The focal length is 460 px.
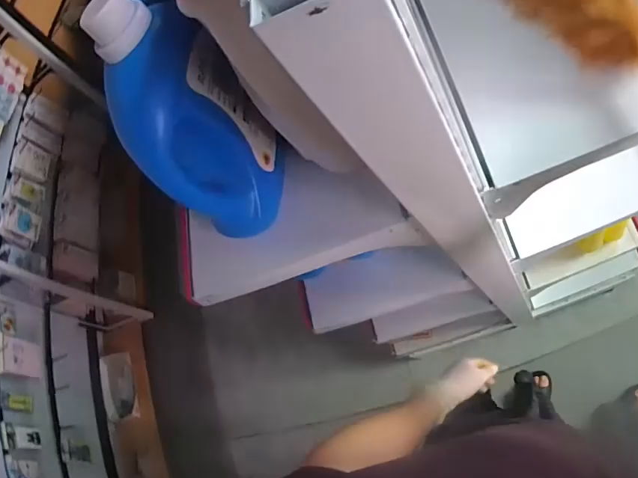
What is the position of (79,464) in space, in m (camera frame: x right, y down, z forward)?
(-0.968, 0.854, 1.429)

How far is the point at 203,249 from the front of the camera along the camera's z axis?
563mm

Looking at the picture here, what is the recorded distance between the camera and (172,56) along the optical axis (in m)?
0.373

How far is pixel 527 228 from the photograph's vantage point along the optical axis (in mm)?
662

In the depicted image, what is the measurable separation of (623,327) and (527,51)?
105.2 centimetres

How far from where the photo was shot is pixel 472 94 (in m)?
0.446

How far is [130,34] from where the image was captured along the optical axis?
34.0cm

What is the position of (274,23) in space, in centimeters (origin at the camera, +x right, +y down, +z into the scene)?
(-2.4, -9.1, 18.5)

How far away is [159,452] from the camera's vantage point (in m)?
1.675

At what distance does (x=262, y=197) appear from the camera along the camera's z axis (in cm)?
48.1

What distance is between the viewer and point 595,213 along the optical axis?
60.6 cm

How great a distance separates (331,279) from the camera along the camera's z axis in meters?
0.796

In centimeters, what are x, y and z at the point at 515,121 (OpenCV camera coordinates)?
(19.4, -11.7, 41.7)
